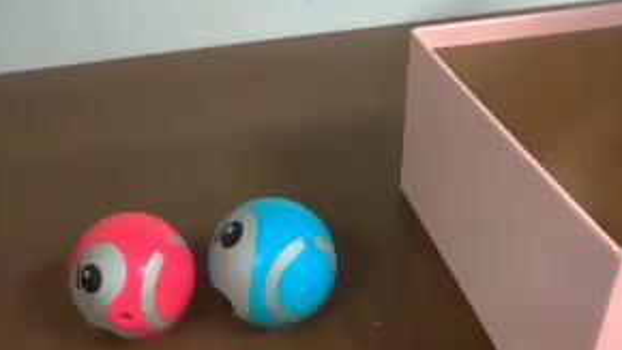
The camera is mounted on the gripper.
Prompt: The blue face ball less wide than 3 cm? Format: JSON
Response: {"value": false}

